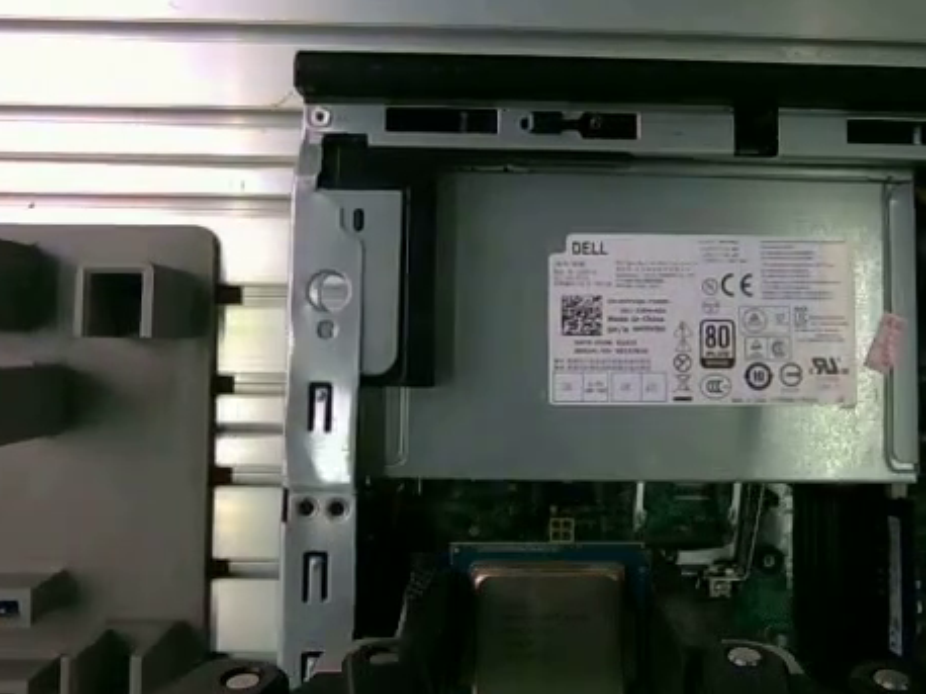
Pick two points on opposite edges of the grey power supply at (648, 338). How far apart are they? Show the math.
True size ≈ 7.7 cm
Opposite edges: (647, 477), (650, 168)
Size in the image = √((650 − 647)² + (477 − 168)²) = 309 px
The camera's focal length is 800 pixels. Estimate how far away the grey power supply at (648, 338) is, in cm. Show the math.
Distance = focal length × true size / size in the image = 800 × 7.7 / 309 = 19.9 cm
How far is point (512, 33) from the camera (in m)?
0.37
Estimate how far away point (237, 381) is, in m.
0.35
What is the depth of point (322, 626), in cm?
17.8
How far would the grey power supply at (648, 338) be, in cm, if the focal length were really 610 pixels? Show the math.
Distance = focal length × true size / size in the image = 610 × 7.7 / 309 = 15.2 cm
